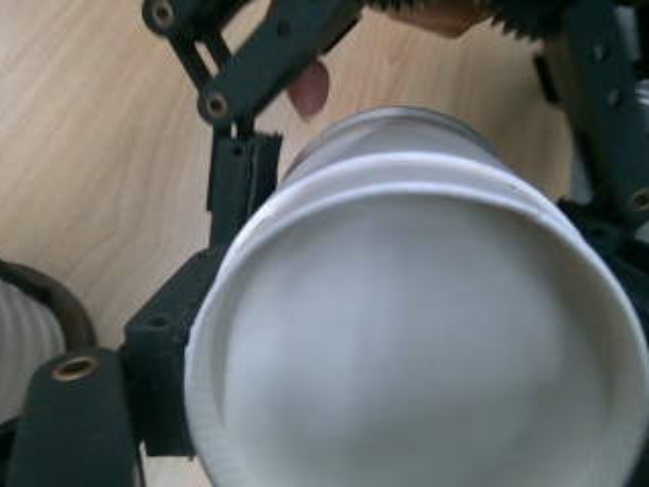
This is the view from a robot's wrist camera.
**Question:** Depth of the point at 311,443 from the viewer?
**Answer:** 7.3 cm

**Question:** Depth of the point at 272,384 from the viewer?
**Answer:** 7.1 cm

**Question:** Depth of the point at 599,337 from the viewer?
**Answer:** 6.3 cm

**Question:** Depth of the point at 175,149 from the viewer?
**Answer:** 26.4 cm

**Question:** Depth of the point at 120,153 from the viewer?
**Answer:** 26.0 cm

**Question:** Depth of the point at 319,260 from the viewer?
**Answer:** 6.5 cm

